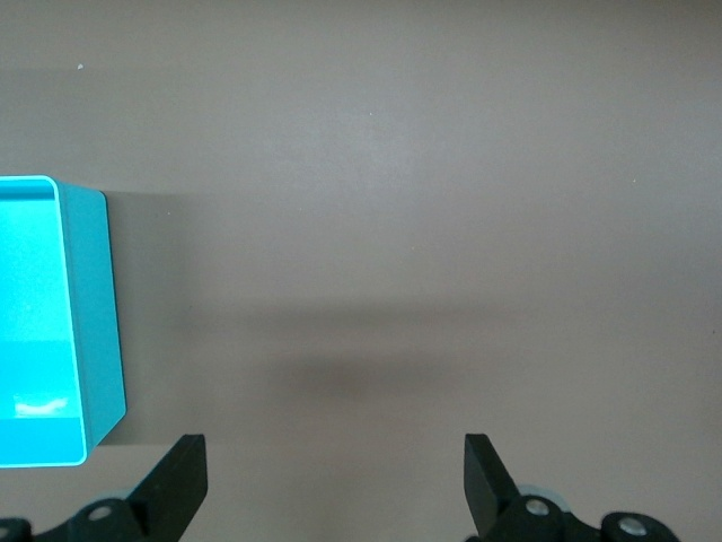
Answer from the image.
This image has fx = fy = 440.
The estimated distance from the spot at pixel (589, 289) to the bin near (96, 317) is 61.6 cm.
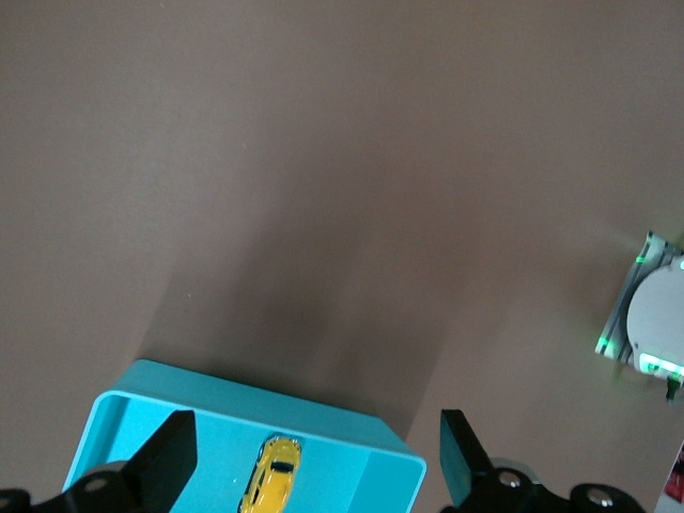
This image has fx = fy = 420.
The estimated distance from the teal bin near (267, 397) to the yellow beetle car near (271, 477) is 8.5 cm.
